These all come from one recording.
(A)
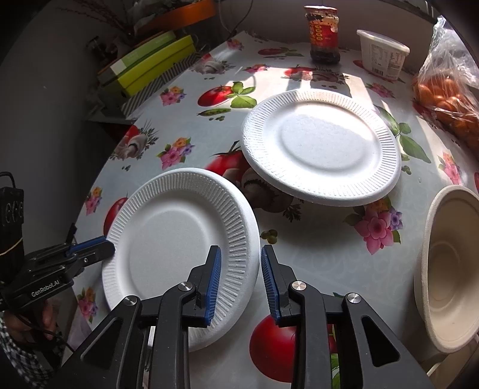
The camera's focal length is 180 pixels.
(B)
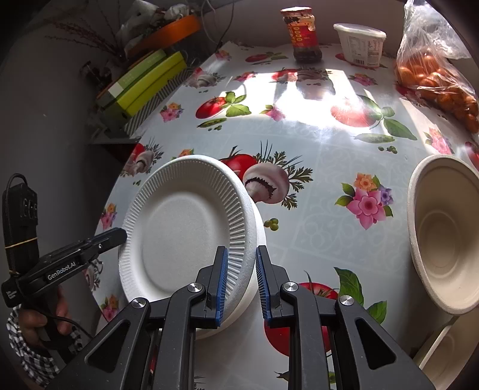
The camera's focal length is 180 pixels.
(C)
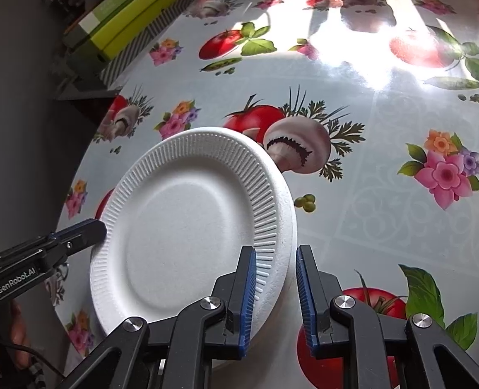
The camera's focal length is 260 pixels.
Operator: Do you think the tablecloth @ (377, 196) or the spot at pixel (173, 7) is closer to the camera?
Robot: the tablecloth @ (377, 196)
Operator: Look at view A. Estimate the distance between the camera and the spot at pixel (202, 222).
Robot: around 156 mm
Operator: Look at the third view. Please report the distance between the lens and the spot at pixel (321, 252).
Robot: around 140 mm
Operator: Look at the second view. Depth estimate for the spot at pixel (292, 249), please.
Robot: around 151 mm
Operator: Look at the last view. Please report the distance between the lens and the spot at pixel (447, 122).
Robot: around 130 mm
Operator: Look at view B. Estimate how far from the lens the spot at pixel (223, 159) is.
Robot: around 232 mm
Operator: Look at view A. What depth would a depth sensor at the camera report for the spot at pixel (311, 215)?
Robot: around 146 mm
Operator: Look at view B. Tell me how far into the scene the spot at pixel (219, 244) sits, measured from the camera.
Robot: around 142 mm
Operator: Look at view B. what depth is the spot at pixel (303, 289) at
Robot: around 73 mm
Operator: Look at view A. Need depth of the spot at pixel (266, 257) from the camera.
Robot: around 107 mm
